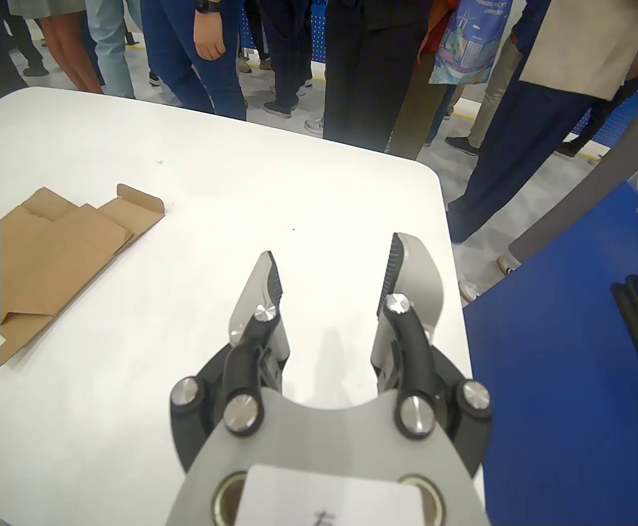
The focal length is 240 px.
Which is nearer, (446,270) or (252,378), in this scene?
(252,378)

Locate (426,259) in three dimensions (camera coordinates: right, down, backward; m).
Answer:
(0.038, 0.005, -0.097)

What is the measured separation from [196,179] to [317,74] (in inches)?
105.27

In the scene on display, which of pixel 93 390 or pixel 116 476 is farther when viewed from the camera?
pixel 93 390

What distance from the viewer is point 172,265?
0.268 meters

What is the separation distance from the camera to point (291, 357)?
0.228 m

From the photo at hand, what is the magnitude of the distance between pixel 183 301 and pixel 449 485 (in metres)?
0.271

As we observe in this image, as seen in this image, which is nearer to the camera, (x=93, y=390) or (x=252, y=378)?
(x=252, y=378)

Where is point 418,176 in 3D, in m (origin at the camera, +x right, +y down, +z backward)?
(0.163, -0.135, -0.458)

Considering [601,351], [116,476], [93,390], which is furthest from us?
[601,351]

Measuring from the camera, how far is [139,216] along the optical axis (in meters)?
0.297

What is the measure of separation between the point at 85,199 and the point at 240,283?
0.273 meters

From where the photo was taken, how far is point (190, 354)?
21.4 centimetres

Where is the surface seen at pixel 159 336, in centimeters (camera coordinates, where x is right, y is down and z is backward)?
(-17.0, 8.8, -21.8)

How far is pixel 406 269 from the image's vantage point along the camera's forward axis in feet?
0.309

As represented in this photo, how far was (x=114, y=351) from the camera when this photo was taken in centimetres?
20.3

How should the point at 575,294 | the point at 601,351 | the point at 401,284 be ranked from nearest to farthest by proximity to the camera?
1. the point at 401,284
2. the point at 601,351
3. the point at 575,294

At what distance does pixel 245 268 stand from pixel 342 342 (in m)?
0.140

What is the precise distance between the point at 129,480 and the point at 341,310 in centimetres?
22.9

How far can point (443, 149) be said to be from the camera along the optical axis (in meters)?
2.001

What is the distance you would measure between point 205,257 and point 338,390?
0.210 metres

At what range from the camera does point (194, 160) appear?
0.393 m

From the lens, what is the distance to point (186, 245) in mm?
288
